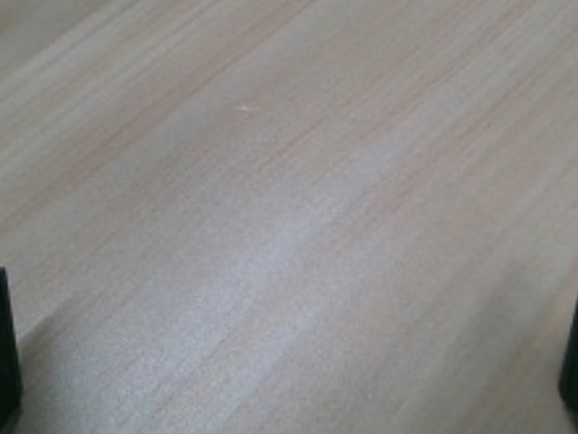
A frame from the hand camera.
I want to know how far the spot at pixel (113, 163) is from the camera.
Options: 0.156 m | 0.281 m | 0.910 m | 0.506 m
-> 0.156 m
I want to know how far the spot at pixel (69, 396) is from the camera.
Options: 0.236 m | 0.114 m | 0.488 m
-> 0.114 m
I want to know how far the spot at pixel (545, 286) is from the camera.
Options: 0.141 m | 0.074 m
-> 0.141 m
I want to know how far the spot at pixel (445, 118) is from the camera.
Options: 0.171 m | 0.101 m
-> 0.171 m
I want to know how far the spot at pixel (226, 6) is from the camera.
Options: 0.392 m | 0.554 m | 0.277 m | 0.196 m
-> 0.196 m
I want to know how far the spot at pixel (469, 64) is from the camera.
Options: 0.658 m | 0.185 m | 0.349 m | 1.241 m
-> 0.185 m
